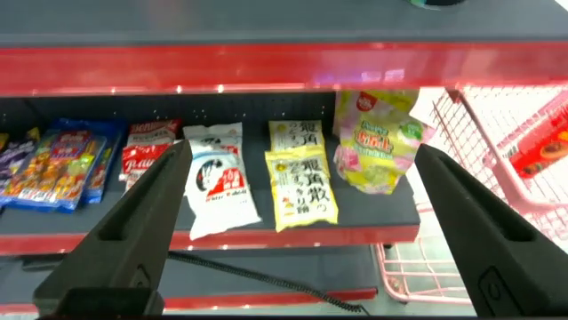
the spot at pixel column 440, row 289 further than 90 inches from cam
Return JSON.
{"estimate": false}

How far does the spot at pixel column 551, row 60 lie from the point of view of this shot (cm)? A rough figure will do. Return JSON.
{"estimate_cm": 26}

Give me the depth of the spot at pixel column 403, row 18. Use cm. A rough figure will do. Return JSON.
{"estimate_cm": 25}

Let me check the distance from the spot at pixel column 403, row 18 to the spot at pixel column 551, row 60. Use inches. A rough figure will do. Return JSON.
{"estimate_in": 5}

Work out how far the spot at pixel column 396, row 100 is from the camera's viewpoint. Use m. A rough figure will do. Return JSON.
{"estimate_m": 0.61}

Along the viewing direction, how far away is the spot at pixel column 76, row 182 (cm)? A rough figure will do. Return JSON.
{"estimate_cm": 60}

